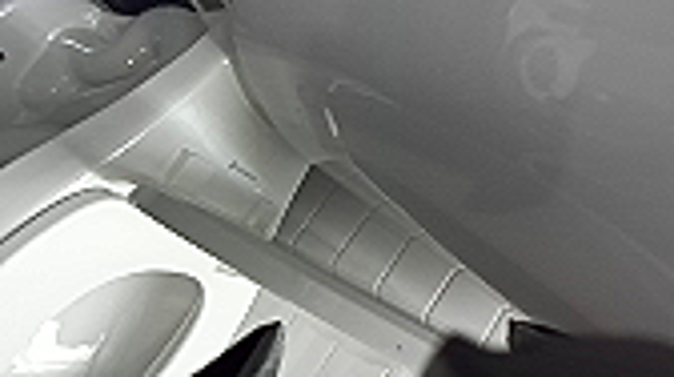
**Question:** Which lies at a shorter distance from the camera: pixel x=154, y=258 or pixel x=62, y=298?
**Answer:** Pixel x=62, y=298

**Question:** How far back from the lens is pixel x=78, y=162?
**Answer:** About 27.4 cm

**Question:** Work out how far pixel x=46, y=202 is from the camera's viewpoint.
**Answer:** About 26.1 cm

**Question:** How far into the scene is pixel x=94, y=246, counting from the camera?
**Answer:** About 29.0 cm

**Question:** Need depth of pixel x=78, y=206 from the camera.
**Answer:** About 26.6 cm

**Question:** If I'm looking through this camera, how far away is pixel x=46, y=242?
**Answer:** About 25.8 cm

